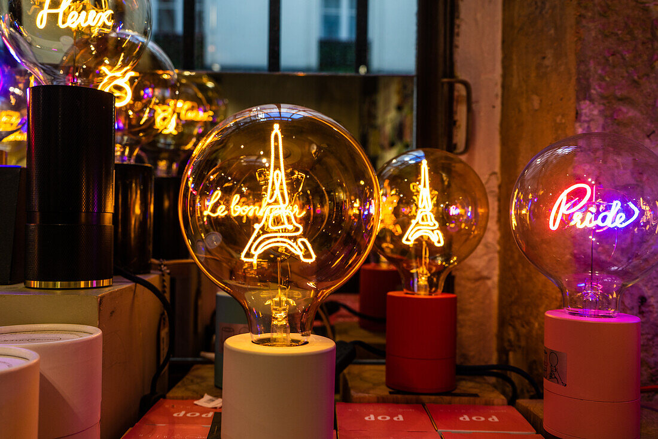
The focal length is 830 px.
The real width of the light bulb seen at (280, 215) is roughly 4.8 inches.
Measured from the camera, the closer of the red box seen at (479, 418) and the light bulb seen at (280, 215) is the light bulb.
